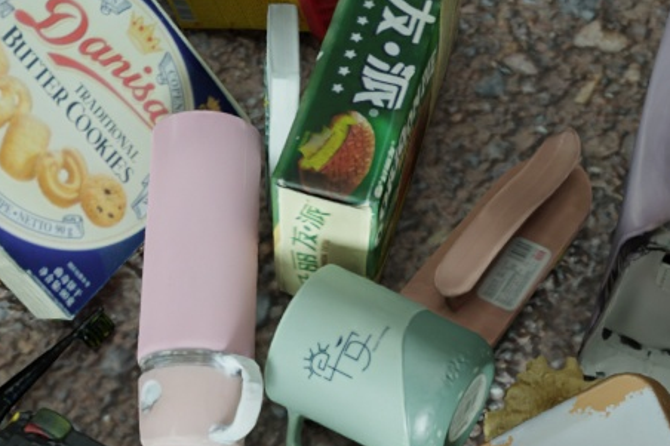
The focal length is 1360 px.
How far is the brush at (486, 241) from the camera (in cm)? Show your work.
Edges: (577, 134), (430, 309)
Physical span across the line of sight ≈ 13.4 cm
Span in pixels = √((577 − 430)² + (309 − 134)²) = 229 px
Distance = focal length × physical span / span in pixels = 1360 × 13.4 / 229 = 79.6 cm
